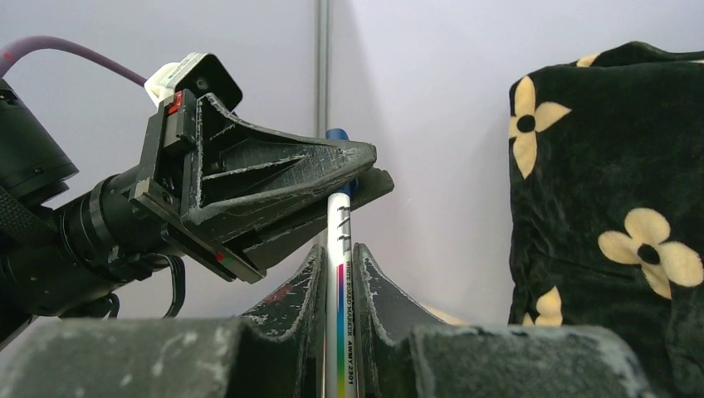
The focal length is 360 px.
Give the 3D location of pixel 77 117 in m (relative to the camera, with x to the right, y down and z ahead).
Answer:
(-0.416, -0.128, 0.537)

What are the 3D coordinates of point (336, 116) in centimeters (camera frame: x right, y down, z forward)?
(-4.1, -22.2, 93.7)

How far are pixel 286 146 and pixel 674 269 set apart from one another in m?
0.439

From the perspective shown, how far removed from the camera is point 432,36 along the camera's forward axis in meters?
0.748

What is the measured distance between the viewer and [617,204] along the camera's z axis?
0.435 m

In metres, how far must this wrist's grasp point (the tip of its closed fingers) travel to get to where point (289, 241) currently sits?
0.043

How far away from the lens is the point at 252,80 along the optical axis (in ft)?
2.512

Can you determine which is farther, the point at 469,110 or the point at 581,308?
the point at 469,110

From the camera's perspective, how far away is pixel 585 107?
1.587 feet

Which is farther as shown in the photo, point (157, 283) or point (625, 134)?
point (157, 283)

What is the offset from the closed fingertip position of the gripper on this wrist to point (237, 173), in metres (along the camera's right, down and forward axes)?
(-0.049, -0.033, 0.017)

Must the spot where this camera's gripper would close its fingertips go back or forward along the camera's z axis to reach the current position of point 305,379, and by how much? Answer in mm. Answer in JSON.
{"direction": "back", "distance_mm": 96}

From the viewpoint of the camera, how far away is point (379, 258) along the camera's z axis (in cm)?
94.9

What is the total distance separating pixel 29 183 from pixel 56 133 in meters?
0.442

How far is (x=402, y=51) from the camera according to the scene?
2.605 ft

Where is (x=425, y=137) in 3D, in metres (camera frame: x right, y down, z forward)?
(0.164, -0.144, 0.804)

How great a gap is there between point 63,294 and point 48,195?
5.5 cm

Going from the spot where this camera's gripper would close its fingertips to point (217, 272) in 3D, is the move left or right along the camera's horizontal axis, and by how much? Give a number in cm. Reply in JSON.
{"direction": "left", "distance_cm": 6.6}

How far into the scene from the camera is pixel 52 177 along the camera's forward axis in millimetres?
191

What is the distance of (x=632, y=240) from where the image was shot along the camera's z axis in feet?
1.370

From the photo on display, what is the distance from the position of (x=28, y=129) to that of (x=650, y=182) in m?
0.568

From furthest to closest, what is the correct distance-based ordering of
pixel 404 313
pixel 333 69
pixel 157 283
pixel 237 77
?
pixel 333 69
pixel 237 77
pixel 157 283
pixel 404 313

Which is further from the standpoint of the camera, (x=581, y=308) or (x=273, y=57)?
(x=273, y=57)

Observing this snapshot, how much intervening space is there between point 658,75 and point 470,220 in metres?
0.419

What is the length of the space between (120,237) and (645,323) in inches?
20.57

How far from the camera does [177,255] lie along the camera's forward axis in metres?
0.198

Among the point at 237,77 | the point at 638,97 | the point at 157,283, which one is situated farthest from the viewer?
the point at 237,77
